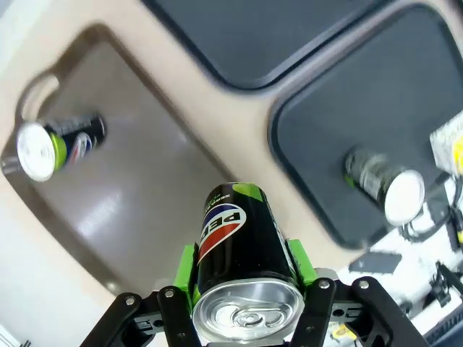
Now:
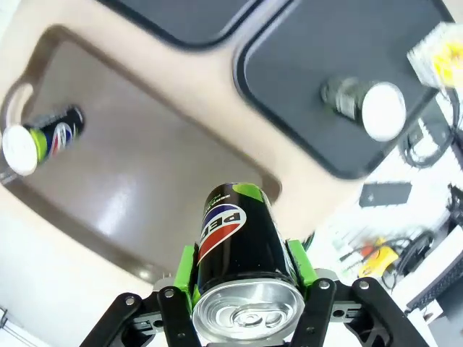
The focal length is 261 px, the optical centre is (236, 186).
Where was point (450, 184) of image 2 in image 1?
[438, 262]
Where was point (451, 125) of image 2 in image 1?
[451, 204]
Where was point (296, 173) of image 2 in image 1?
[302, 232]
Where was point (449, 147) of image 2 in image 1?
[444, 225]
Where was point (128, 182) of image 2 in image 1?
[133, 205]
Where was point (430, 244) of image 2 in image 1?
[406, 314]
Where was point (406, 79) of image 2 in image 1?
[423, 160]
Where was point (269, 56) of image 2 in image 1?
[305, 116]
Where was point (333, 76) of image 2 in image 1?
[360, 148]
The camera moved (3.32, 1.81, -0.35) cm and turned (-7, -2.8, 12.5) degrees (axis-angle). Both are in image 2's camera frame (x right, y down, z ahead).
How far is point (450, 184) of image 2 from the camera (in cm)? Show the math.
In image 1: (438, 262)
Lens distortion: too large to triangulate
Estimated depth ~ 50.9 cm
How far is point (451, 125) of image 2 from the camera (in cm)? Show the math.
In image 1: (451, 204)
Lens distortion: too large to triangulate
Estimated depth ~ 49.5 cm
